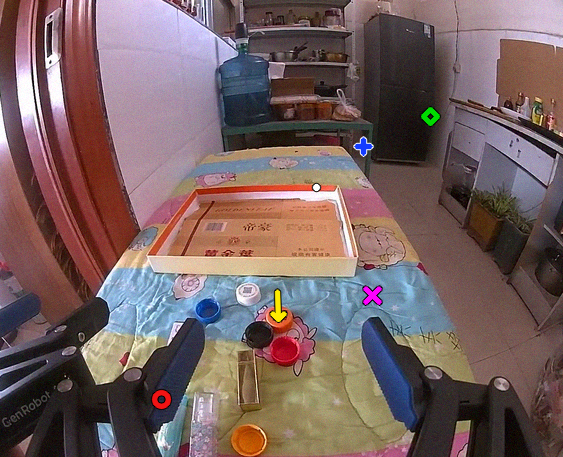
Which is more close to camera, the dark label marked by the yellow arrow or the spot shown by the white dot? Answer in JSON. {"result": "dark label marked by the yellow arrow"}
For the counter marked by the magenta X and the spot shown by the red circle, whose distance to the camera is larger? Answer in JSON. {"result": "counter marked by the magenta X"}
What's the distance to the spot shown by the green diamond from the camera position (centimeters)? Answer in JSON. {"result_cm": 202.9}
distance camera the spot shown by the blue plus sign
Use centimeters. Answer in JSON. {"result_cm": 253.8}
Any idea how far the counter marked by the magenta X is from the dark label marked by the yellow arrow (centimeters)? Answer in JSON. {"result_cm": 12.4}
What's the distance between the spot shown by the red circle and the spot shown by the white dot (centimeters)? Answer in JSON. {"result_cm": 48.2}
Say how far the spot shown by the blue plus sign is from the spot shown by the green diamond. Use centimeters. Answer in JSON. {"result_cm": 80.3}
